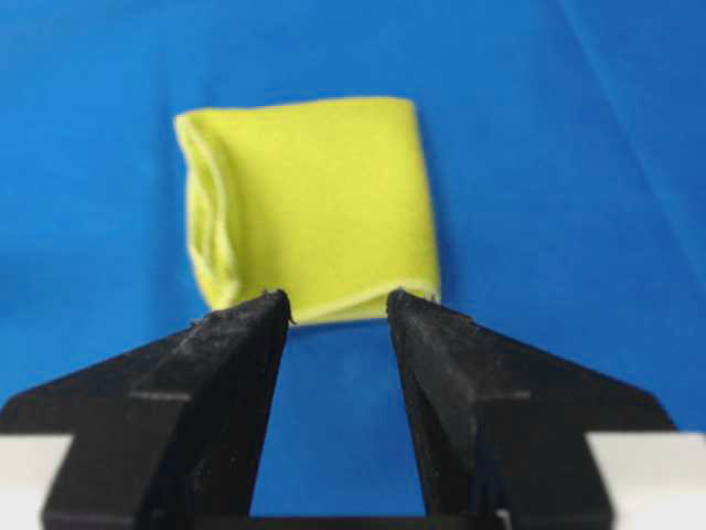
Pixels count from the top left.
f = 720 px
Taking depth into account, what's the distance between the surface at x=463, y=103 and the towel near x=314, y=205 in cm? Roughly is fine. 13
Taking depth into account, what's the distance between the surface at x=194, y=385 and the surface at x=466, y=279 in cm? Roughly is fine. 31
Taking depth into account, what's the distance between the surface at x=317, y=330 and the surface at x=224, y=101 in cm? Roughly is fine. 19
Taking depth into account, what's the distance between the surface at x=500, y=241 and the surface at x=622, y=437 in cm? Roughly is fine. 33
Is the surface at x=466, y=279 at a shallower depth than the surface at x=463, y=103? yes
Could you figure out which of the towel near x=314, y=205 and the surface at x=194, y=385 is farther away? towel near x=314, y=205
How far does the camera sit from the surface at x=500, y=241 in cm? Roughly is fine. 40
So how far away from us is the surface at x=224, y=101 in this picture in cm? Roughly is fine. 49
